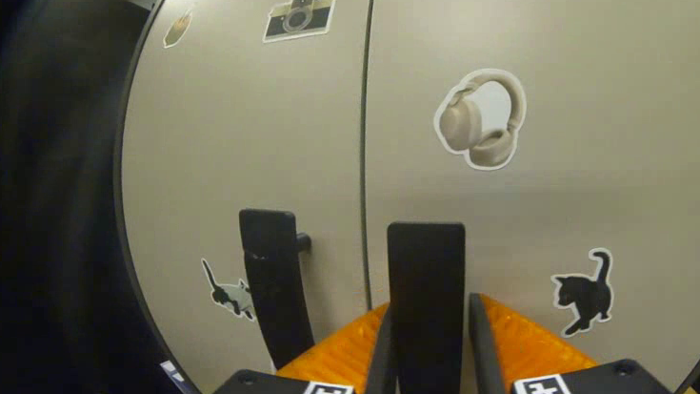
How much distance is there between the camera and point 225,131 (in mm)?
198

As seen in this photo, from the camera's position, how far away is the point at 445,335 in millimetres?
121

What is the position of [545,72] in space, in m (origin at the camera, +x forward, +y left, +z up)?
(0.122, -0.098, 0.073)

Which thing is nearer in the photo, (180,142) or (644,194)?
(644,194)

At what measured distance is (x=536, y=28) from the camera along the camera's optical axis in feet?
0.39

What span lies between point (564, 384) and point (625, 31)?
0.668 ft

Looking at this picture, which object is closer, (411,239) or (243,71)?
(411,239)

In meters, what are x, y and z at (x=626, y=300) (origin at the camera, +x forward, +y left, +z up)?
(0.112, -0.150, -0.075)

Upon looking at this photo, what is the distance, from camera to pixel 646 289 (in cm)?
10.7

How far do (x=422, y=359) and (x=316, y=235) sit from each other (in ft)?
0.32

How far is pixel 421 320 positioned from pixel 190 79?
0.25m

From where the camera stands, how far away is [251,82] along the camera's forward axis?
0.616 ft

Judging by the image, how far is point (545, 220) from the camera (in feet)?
0.42

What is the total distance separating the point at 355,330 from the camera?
123mm

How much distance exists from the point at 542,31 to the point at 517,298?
0.557 feet

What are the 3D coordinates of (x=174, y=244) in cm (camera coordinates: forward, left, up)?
(23.2, 15.5, -4.9)

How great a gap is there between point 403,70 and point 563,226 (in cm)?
12.8

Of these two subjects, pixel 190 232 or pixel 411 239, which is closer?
pixel 411 239

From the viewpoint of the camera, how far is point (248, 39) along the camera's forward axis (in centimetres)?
18.8

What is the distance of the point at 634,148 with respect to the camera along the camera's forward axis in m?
0.11

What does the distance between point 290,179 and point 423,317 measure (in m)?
0.11
